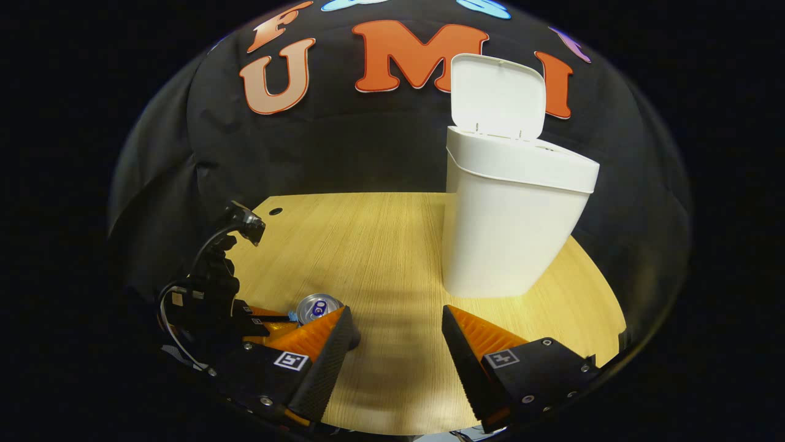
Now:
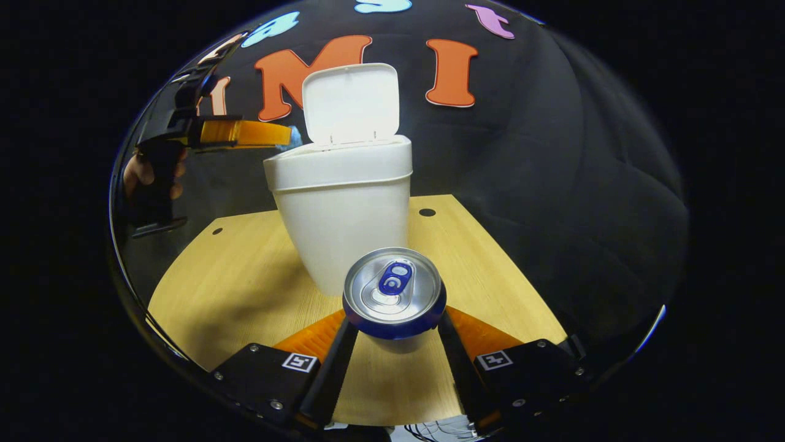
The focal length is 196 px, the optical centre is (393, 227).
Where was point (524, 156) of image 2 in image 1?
hidden
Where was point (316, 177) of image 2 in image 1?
moved
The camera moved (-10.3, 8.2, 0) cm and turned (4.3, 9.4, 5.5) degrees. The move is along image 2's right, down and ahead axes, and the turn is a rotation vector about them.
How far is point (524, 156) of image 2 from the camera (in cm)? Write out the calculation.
In image 1: hidden, so can't triangulate
Depth by eye ≈ 58.9 cm
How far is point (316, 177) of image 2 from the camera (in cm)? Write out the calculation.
In image 1: it moved, so can't triangulate
Depth by eye ≈ 18.7 cm
